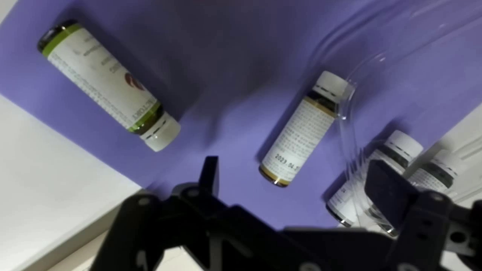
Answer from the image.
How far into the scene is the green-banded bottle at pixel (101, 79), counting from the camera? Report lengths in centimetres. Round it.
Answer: approximately 14 centimetres
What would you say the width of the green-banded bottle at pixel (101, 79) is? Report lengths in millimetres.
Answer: approximately 24 millimetres
